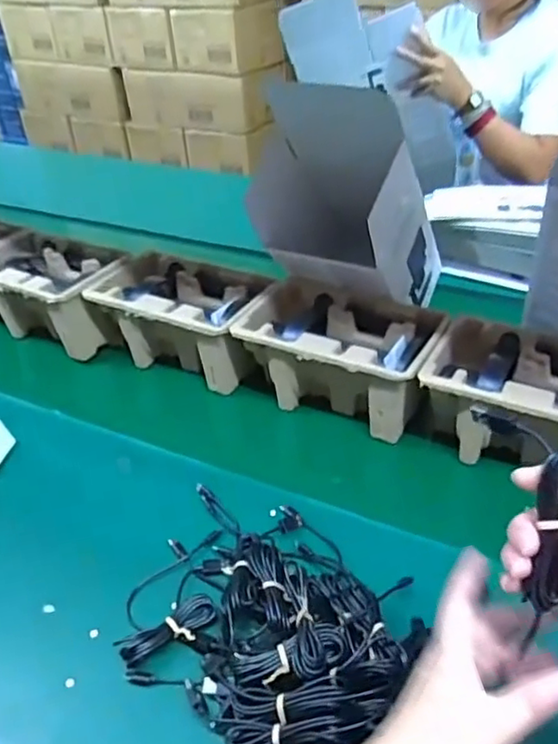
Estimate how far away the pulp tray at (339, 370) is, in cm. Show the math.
Edges: (230, 325), (418, 385)
Physical size ~ 24.2 cm
Size in the image = sqrt((418 - 230)**2 + (385 - 325)**2) = 197 px
Focal length ~ 620 px
Depth = focal length * physical size / size in the image = 620 * 24.2 / 197 = 76.2 cm
